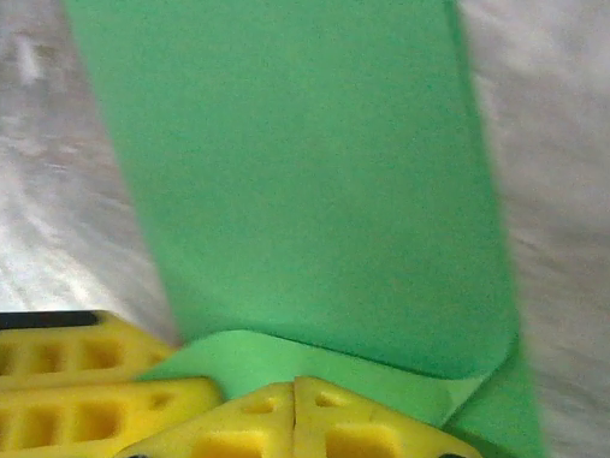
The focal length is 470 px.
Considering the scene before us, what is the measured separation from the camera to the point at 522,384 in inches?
2.54

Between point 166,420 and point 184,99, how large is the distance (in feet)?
0.242

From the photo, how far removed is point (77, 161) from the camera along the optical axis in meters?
0.158

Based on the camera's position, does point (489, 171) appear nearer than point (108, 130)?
Yes

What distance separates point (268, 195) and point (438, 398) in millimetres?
47

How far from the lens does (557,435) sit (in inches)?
2.48

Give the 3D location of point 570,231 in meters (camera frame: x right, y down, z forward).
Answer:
(0.031, 0.000, 0.055)

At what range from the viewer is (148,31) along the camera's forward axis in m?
0.106

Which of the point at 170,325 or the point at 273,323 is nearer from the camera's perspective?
the point at 273,323

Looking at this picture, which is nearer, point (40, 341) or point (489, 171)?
point (489, 171)

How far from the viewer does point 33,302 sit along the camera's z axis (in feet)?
0.884

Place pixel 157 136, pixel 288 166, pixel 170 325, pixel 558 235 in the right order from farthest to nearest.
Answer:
pixel 170 325
pixel 157 136
pixel 288 166
pixel 558 235

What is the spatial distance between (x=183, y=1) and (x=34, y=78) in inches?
4.09

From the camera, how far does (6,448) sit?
0.098 m

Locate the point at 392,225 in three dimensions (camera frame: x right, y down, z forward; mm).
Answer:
(13, -1, 73)

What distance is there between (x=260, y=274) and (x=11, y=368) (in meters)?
0.071

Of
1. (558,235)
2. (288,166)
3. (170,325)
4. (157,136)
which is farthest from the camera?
(170,325)

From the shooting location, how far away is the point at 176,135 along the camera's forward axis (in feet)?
0.361

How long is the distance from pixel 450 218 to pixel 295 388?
0.141 feet

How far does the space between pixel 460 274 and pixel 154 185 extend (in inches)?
3.38

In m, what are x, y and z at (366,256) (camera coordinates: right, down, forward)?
(0.010, 0.005, 0.079)

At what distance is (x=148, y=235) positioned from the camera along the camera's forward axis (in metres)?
0.134

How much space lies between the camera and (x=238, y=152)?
0.312 feet
